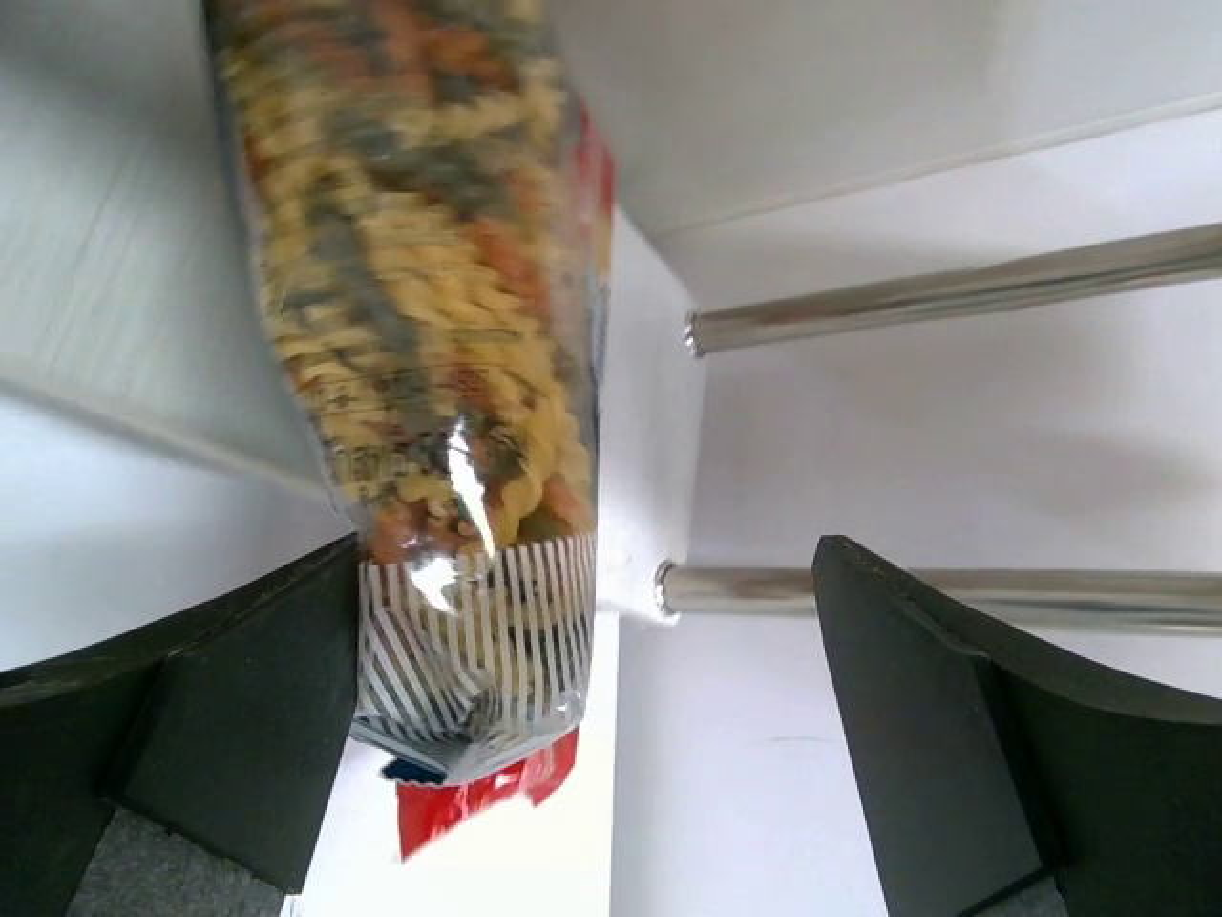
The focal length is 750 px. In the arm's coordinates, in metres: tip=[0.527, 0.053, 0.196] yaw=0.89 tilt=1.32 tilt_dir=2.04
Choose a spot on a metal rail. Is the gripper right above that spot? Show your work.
Metal rail: pixel (1186, 256)
Spot straight below the gripper: (582, 550)
Offset right in the image: about 0.276 m
Offset up in the image: about 0.148 m
Image right, in the arm's axes = (cos(yaw), sin(yaw)) = (cos(0.89), sin(0.89)) = (0.629, 0.777)
Image up, in the arm's axes = (-sin(yaw), cos(yaw)) = (-0.777, 0.629)
Move = offset right * image right + offset up * image up = 0.276 * (0.629, 0.777) + 0.148 * (-0.777, 0.629) = (0.059, 0.308) m
New position = tip + move = (0.527, 0.053) + (0.059, 0.308) = (0.586, 0.361) m
Distance to move = sqrt(0.059^2 + 0.308^2) = 0.314 m
Lined up (within 0.02 m)? 0.314 >= 0.02, so no
